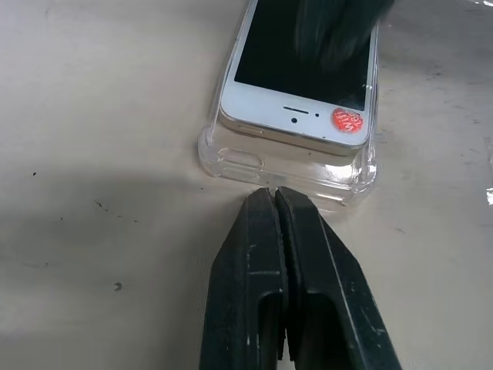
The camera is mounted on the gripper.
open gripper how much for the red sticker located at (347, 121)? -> 0.4 inches
